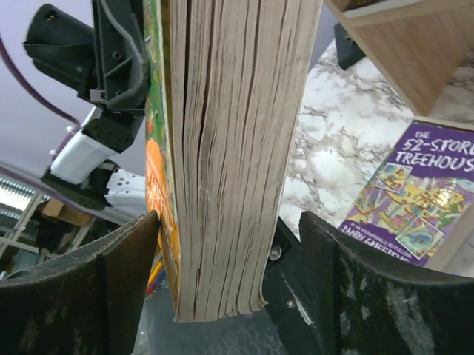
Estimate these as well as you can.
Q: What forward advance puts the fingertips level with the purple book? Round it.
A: That'd be 12 centimetres.
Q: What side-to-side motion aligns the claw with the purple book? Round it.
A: 22 centimetres right, more or less.
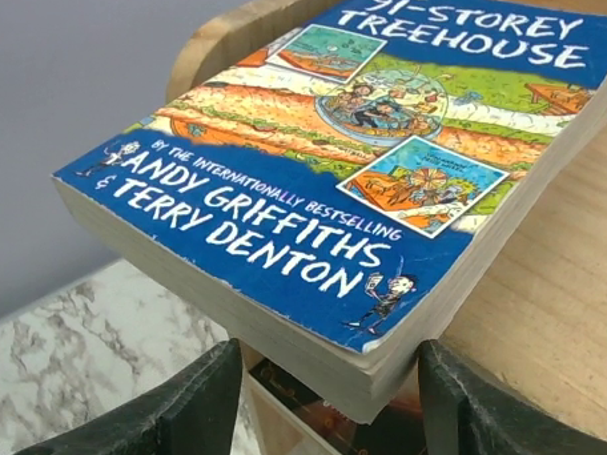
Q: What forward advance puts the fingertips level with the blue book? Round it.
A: That'd be 4 centimetres.
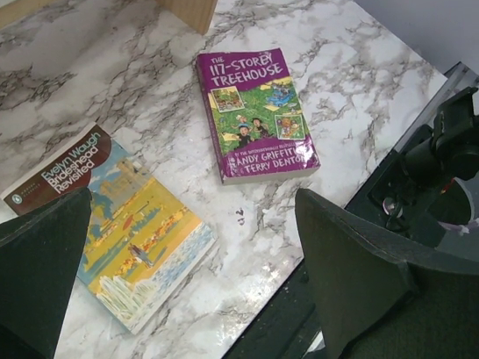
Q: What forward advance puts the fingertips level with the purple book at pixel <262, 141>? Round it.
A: That'd be 22 centimetres.
